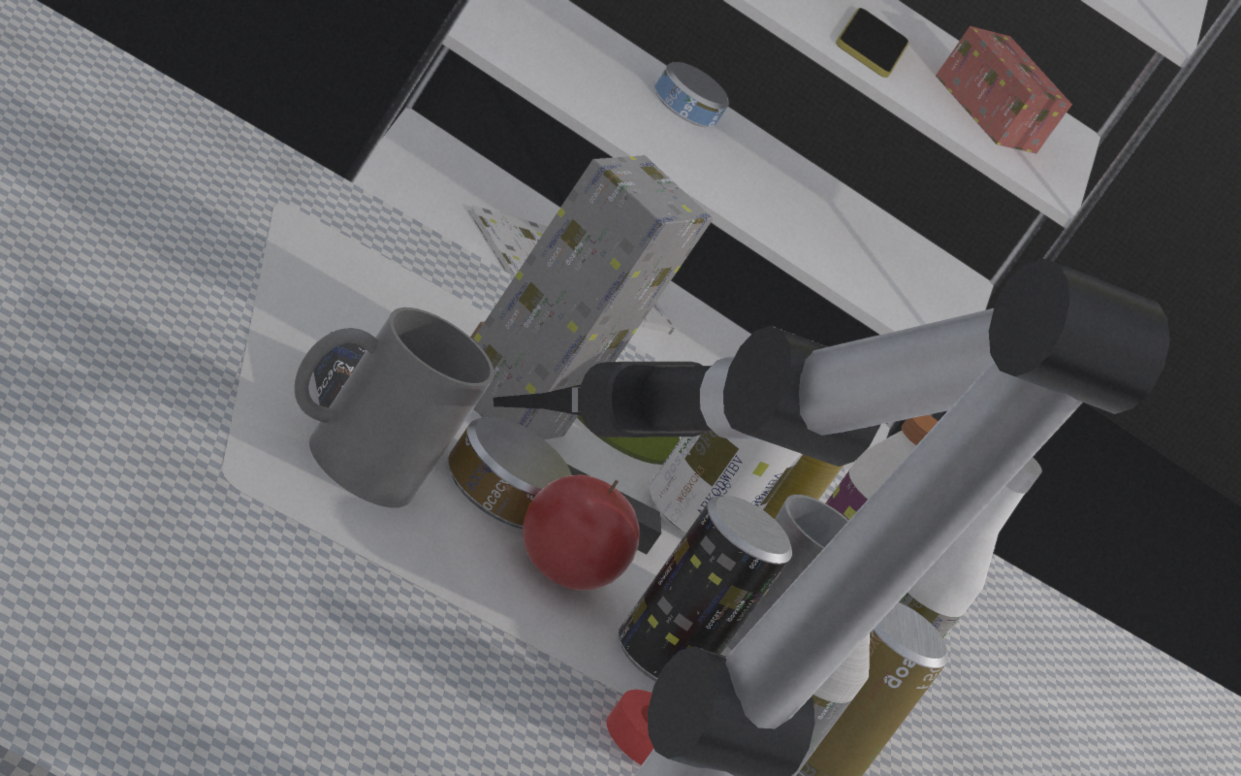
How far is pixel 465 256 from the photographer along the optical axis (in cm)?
334.2

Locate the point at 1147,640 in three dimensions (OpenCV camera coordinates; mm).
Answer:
(698, 335, 5887)

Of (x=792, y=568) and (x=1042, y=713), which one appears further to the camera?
(x=1042, y=713)

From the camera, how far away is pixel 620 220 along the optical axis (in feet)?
10.049

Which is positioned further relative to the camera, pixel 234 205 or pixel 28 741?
pixel 234 205

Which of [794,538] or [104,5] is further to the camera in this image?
[104,5]

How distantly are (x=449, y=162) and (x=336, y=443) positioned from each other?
233.6cm

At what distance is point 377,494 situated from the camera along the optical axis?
2941 millimetres

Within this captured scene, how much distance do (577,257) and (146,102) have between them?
0.376 metres

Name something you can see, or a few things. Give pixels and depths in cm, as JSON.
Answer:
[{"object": "mug", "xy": [395, 404], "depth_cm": 291.1}]

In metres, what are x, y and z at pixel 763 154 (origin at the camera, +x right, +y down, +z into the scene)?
(0.167, -0.272, 5.181)

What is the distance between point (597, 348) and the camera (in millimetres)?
3116

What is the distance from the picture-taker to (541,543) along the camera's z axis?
2.965 metres

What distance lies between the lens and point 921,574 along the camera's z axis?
2554 mm

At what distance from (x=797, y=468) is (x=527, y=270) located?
0.853 ft

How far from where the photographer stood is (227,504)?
9.304 ft

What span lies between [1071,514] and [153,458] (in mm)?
3387

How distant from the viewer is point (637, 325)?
3.139 metres
